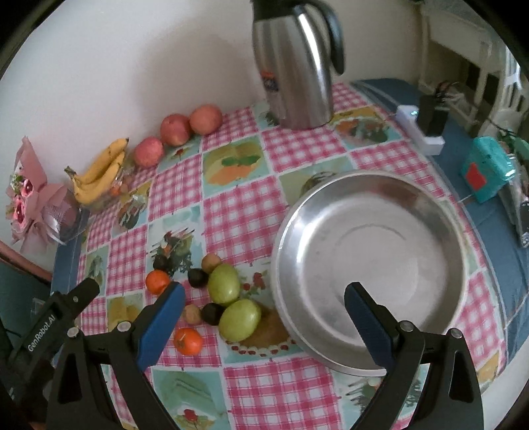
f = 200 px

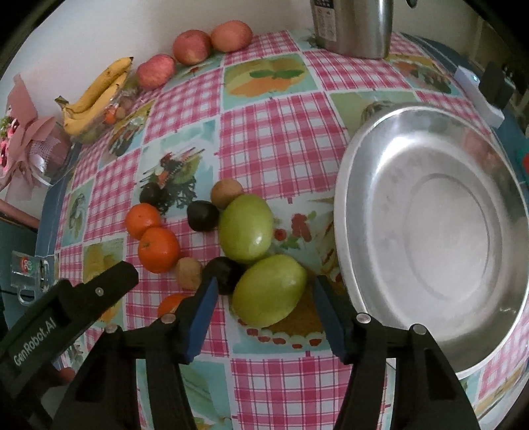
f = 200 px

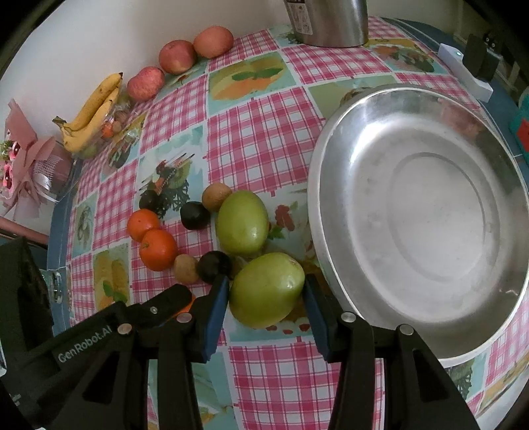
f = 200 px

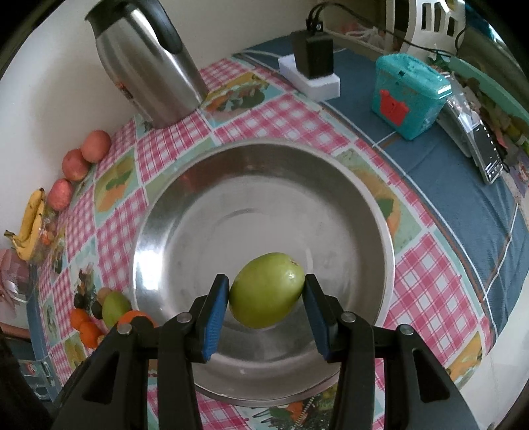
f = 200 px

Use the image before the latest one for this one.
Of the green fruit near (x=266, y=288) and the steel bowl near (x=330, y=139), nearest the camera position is the green fruit.
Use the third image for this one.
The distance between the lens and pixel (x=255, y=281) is 11 centimetres.
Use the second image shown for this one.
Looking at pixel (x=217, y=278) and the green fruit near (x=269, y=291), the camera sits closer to the green fruit near (x=269, y=291).
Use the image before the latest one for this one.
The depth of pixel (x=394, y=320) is 11 centimetres.
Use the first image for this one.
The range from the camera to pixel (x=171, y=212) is 33 centimetres.
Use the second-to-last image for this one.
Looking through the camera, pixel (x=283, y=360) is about 13 centimetres away.
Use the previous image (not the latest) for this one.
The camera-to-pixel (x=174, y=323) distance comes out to 7 centimetres.
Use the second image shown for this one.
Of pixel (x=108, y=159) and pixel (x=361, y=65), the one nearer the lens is pixel (x=361, y=65).
